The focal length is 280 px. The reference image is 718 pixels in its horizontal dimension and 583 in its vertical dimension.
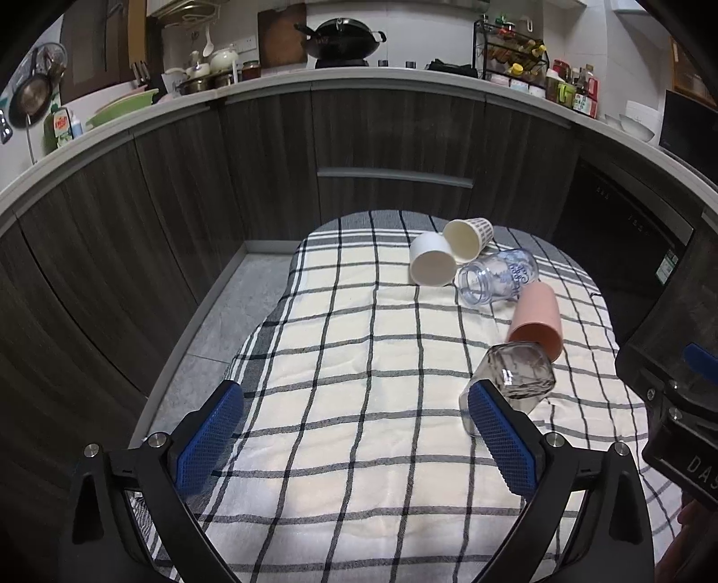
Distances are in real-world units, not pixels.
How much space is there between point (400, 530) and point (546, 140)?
1.151 metres

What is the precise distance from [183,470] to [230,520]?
0.653ft

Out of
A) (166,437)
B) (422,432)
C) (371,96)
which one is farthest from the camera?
(371,96)

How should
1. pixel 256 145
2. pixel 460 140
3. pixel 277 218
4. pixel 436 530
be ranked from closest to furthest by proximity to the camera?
pixel 436 530 < pixel 460 140 < pixel 256 145 < pixel 277 218

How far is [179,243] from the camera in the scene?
0.761 metres

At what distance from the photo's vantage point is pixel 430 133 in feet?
2.595

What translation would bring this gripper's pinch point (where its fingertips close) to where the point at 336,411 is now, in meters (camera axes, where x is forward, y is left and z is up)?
(0.135, 0.020, -0.076)

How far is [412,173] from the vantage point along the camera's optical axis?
913 millimetres

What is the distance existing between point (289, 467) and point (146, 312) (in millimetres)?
710

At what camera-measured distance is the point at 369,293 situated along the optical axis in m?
0.389

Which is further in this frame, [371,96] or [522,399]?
[371,96]

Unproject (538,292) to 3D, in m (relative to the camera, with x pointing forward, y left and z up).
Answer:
(0.305, -0.241, 0.015)

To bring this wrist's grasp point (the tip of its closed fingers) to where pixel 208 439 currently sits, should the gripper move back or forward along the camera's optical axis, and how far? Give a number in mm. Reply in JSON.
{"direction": "back", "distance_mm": 59}

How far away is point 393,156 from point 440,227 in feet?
1.675

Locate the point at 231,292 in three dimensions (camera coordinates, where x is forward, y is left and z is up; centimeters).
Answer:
(109.5, 53.6, 5.1)

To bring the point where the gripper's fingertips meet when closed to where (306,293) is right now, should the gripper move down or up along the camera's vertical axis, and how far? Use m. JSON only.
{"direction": "up", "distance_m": 0.050}

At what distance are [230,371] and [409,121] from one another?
35.74 inches

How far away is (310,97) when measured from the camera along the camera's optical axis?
0.742 m

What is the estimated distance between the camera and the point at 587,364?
0.939ft

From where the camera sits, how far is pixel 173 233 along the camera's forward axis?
723mm

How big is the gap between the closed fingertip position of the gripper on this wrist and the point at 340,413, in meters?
0.156

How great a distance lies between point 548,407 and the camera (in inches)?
9.89

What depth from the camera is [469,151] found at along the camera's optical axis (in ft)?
2.653

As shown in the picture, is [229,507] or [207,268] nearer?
[229,507]

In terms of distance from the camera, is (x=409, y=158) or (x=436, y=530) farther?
(x=409, y=158)

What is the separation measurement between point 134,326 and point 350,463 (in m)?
0.728

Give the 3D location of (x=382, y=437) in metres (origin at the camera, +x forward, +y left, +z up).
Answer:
(0.246, -0.025, -0.131)
